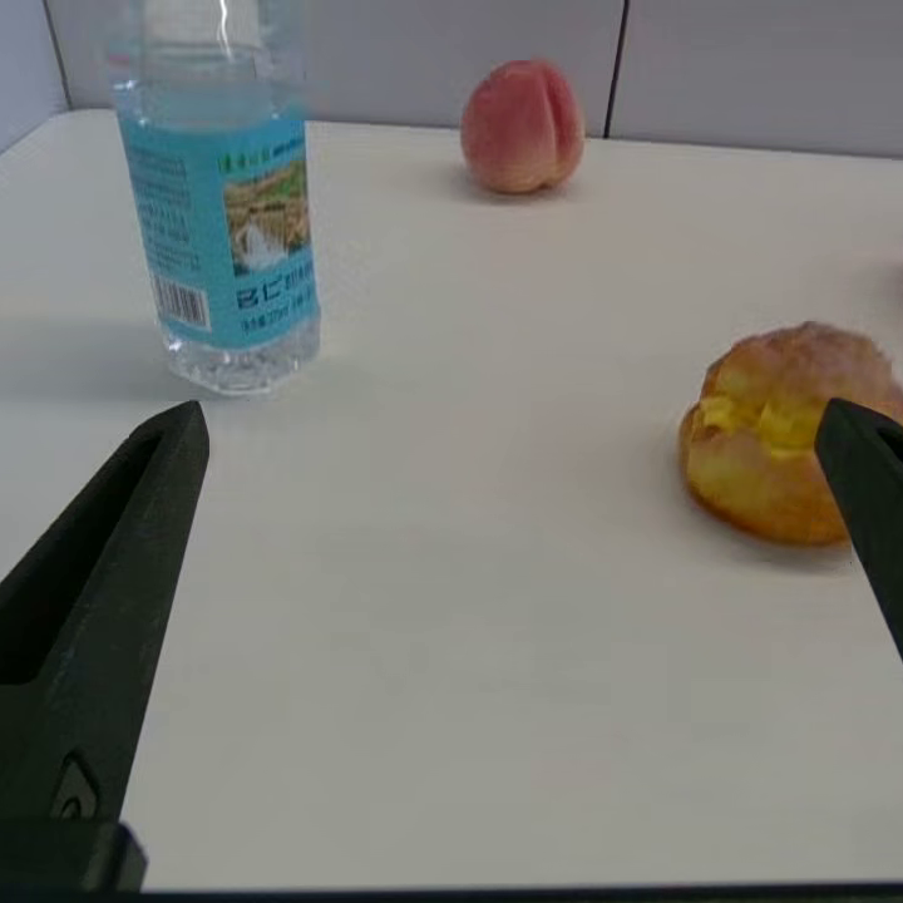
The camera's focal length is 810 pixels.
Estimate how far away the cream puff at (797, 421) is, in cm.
27.4
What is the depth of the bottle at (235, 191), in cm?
28.9
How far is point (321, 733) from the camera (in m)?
0.215
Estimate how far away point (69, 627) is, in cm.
7.8
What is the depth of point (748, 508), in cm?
27.5
